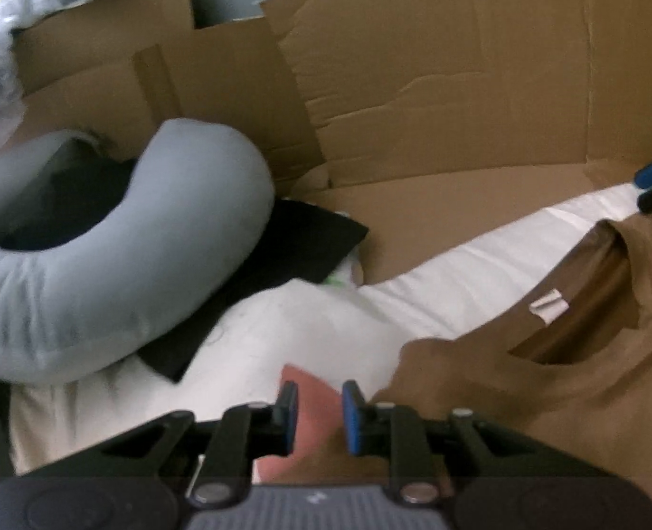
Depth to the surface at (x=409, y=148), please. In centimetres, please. The camera is 32.2 cm from the surface at (x=409, y=148).
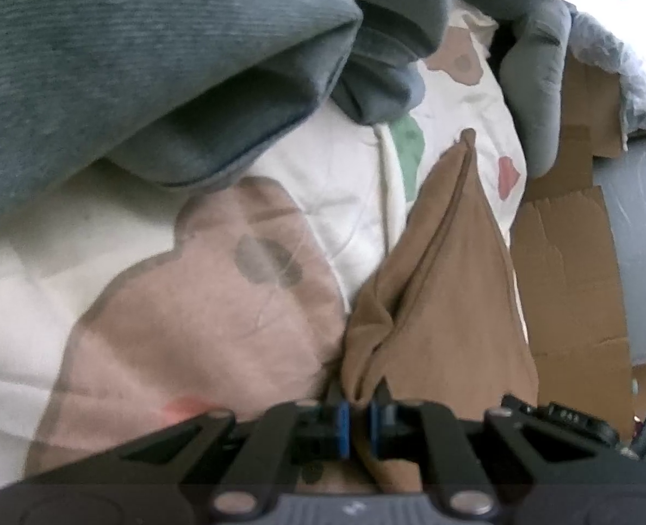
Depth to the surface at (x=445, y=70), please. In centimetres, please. The camera is 37.1 cm from the surface at (x=445, y=70).
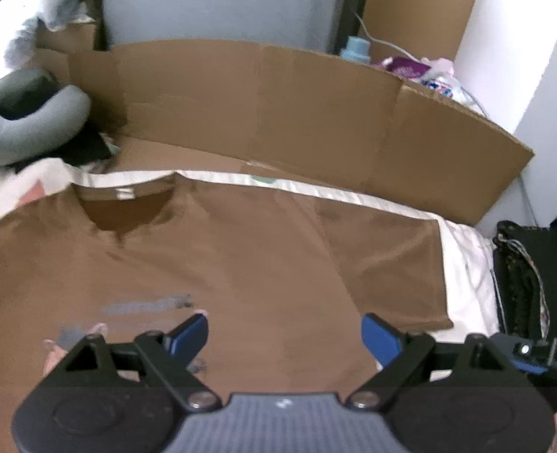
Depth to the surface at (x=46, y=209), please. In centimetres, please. The camera is 29.7 cm from the surface at (x=46, y=209).
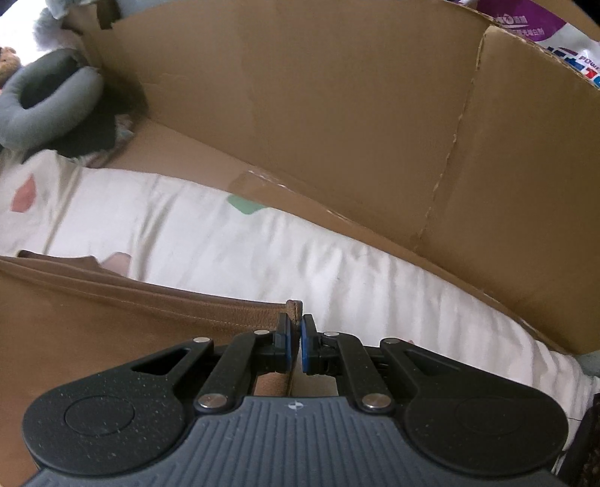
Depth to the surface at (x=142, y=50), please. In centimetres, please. The camera is 28.7 cm from the surface at (x=142, y=50).
